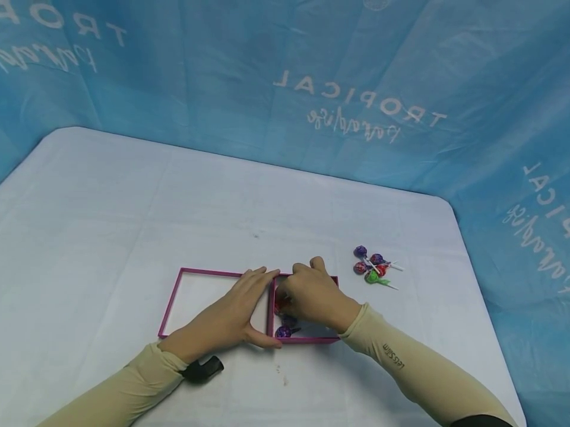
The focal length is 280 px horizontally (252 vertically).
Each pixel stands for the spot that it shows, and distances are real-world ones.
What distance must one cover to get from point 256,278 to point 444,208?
600 mm

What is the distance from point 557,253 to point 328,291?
432 mm

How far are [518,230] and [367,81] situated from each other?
45.7 centimetres

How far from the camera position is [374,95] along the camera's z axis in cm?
56.3

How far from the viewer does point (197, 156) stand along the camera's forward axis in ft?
2.377

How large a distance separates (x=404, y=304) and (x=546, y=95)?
527mm

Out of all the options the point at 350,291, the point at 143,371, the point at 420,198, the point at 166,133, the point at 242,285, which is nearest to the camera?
the point at 143,371

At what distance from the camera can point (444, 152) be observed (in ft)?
2.173

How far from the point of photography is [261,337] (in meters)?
0.422

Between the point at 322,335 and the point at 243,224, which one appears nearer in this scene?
the point at 322,335

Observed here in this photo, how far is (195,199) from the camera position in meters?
0.627

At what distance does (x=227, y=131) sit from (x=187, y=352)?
1.649 feet

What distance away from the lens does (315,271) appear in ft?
1.461

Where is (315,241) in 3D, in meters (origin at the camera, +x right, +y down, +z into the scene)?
(0.068, 0.067, 0.611)

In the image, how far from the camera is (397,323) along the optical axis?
1.770 ft

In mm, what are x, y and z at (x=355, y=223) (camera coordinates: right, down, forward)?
(171, 27, 663)

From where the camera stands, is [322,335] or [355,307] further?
[322,335]

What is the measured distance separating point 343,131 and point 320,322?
462 millimetres

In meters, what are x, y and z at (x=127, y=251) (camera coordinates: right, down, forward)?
(-0.275, 0.075, 0.526)

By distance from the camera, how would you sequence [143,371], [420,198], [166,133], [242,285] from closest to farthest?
[143,371]
[242,285]
[166,133]
[420,198]

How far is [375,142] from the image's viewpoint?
0.651m

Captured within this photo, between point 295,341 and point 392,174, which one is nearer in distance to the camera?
point 295,341

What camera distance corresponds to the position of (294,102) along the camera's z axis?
0.588 metres
